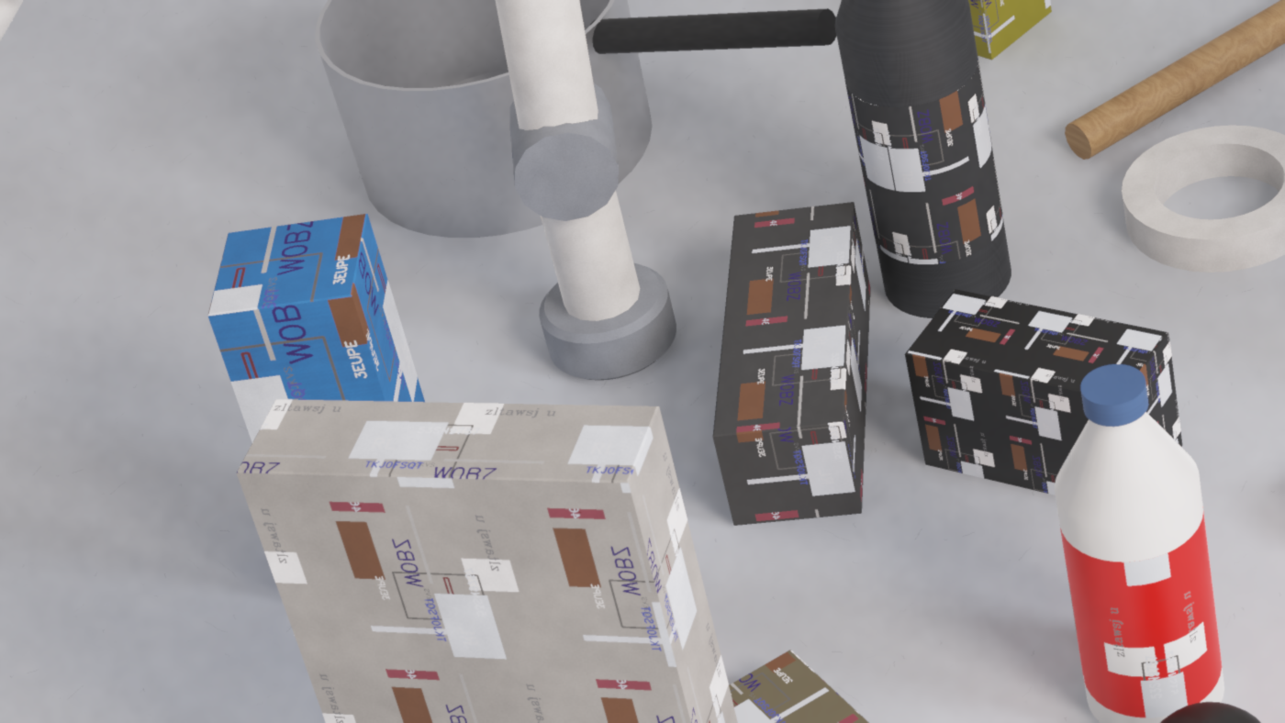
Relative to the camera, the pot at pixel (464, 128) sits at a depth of 1.98 metres.
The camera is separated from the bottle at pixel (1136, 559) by 1.50 metres.
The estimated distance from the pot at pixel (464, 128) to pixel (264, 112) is 0.27 metres.
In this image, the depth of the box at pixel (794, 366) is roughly 1.76 metres.
